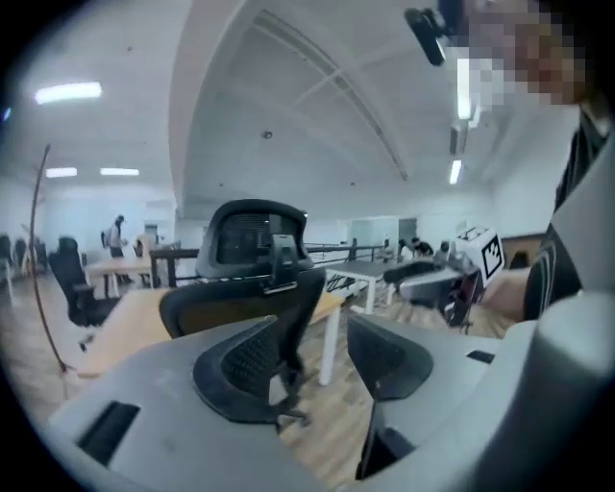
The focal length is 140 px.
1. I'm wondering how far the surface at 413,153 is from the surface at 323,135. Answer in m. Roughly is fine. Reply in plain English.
The real-world distance between the surface at 323,135 and the surface at 413,153 is approximately 2.3 metres.
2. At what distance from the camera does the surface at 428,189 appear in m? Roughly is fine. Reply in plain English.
The estimated depth of the surface at 428,189 from the camera is 3.9 metres.
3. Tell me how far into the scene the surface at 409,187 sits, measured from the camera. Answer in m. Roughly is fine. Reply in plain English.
The surface at 409,187 has a depth from the camera of 4.2 metres.
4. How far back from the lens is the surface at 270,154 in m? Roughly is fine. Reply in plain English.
The distance between the camera and the surface at 270,154 comes out to 3.1 metres.
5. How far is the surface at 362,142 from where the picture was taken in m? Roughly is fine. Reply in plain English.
Measured from the camera, the surface at 362,142 is 2.8 metres away.
